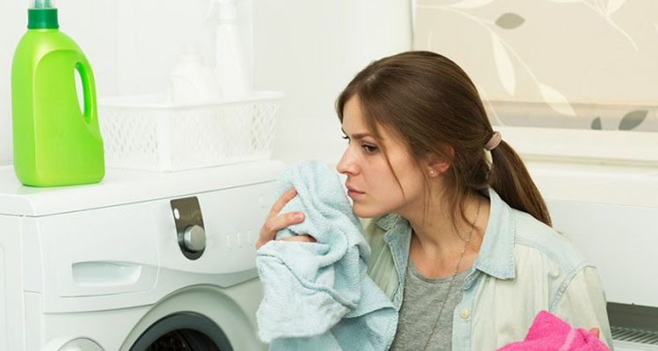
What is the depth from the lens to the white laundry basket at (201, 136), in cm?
232.1
